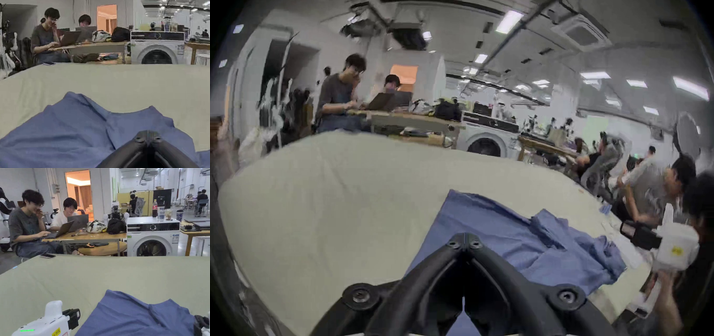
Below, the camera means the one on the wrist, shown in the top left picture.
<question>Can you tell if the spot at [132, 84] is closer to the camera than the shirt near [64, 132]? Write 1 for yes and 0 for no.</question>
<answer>0</answer>
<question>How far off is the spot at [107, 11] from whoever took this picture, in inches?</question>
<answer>It's 228 in away.</answer>
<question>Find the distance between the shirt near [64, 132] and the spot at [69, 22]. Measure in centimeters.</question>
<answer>That's roughly 647 cm.</answer>
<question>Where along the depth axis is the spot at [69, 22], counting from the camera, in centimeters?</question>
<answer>Its depth is about 575 cm.</answer>
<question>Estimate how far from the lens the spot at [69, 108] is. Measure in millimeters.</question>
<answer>Roughly 455 mm from the viewpoint.</answer>
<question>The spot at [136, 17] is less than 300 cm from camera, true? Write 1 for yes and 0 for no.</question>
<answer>0</answer>
